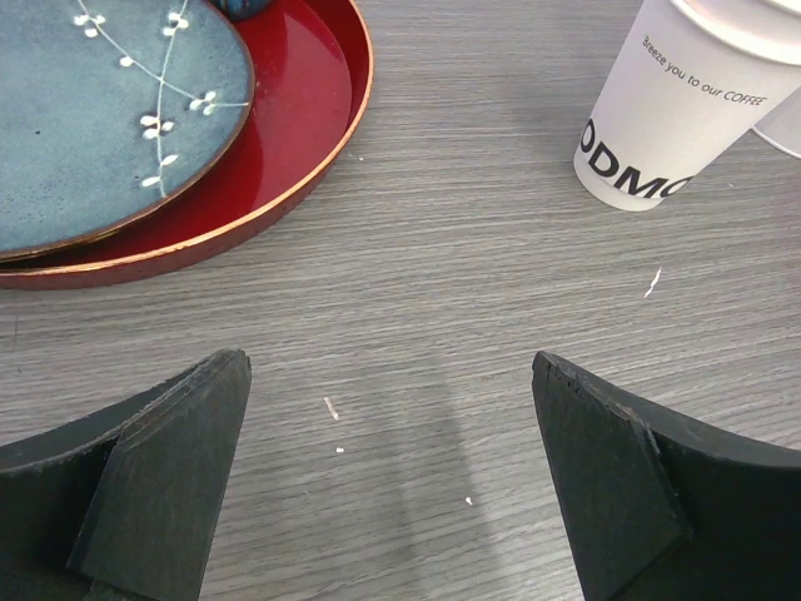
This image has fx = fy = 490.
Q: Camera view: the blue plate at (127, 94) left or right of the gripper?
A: Left
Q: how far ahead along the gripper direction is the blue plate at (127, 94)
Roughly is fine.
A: About 0.17 m
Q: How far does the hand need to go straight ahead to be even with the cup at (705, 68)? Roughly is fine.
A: About 0.12 m
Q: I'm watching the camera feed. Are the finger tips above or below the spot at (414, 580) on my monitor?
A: Above
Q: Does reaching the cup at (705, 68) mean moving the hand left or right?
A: Right
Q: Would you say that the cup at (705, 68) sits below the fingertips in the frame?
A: No
